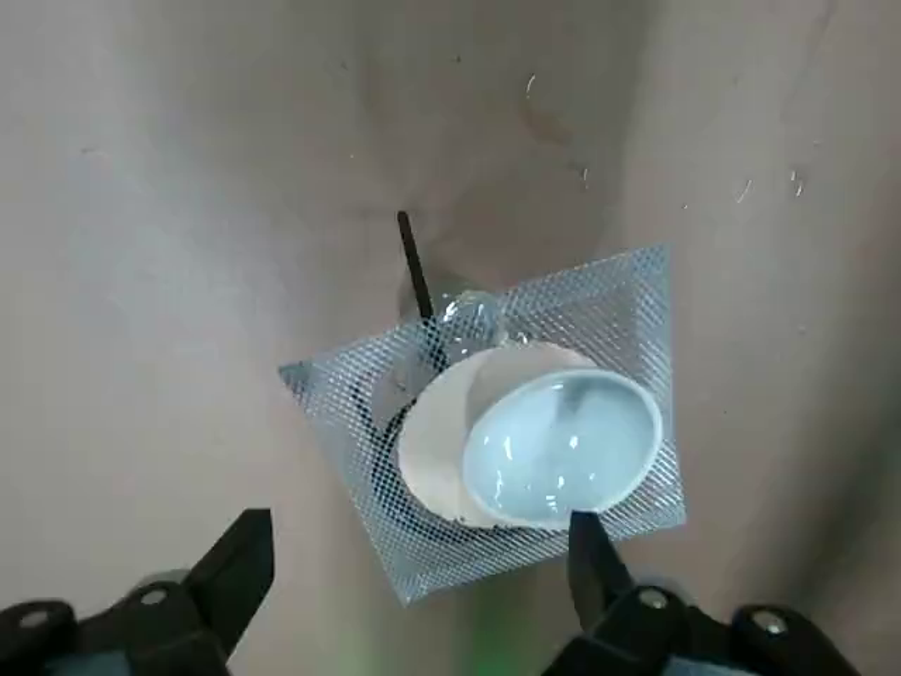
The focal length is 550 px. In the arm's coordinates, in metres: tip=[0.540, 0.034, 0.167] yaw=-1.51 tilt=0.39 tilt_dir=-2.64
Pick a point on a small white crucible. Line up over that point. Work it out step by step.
Small white crucible: at (548, 442)
Going straight down, the gripper lands at: (410, 437)
Offset right in the image ≈ 0.043 m
Offset up in the image ≈ 0.007 m
Image right, in the arm's axes = (cos(yaw), sin(yaw)) = (cos(-1.51), sin(-1.51)) = (0.061, -0.998)
Image up, in the arm's axes = (-sin(yaw), cos(yaw)) = (0.998, 0.061)
Move = offset right × image right + offset up × image up = 0.043 × (0.061, -0.998) + 0.007 × (0.998, 0.061) = (0.010, -0.042) m
Goal = tip + move = (0.540, 0.034) + (0.010, -0.042) = (0.550, -0.008) m
Length of the move = √(0.010² + (-0.042)²) = 0.043 m
Lined up before moving (within 0.02 m)? 0.043 ≥ 0.02, so no
